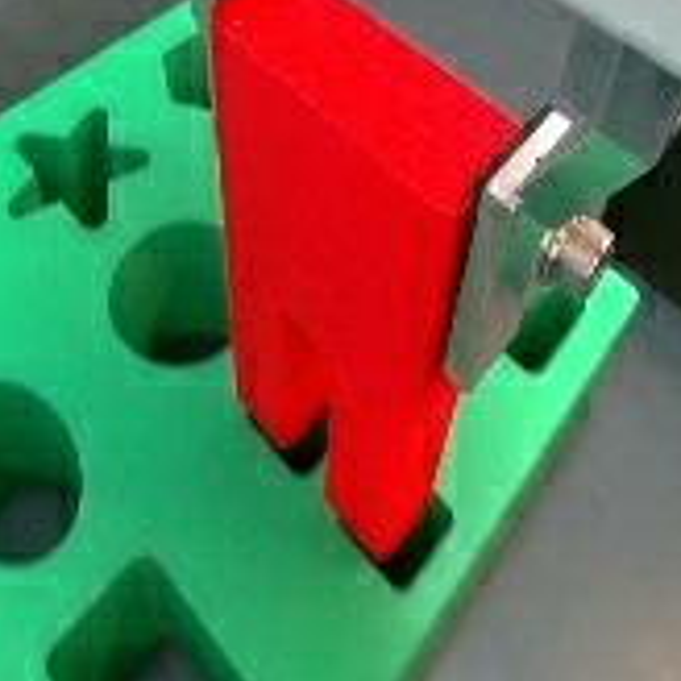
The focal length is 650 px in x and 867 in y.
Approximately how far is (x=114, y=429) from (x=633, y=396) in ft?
0.698

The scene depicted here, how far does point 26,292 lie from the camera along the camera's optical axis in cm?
22.1

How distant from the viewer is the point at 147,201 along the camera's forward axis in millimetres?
247

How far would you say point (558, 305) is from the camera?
0.250 metres

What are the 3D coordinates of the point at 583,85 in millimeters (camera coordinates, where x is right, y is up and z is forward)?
(35, 28, 96)

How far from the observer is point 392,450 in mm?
152

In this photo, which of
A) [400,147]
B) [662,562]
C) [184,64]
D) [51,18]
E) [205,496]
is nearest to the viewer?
[400,147]

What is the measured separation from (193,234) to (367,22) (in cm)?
13.3

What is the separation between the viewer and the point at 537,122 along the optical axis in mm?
112

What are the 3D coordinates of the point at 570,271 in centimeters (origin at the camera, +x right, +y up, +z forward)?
(3.9, 0.9, 11.1)

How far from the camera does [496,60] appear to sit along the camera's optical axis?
1.311 feet

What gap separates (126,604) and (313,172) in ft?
0.382

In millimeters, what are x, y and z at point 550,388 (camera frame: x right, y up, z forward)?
(70, -12, 219)

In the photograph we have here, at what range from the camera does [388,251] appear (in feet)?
0.401

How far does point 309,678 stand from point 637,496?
0.156m

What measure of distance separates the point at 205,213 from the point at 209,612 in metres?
0.118

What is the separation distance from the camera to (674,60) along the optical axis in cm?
6.9

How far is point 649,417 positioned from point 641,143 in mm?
212

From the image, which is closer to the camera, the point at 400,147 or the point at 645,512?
the point at 400,147

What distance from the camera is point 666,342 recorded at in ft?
0.982

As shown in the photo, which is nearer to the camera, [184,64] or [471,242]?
[471,242]

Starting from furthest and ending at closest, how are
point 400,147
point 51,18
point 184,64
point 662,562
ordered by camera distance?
point 51,18, point 184,64, point 662,562, point 400,147

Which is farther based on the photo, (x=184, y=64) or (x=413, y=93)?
(x=184, y=64)
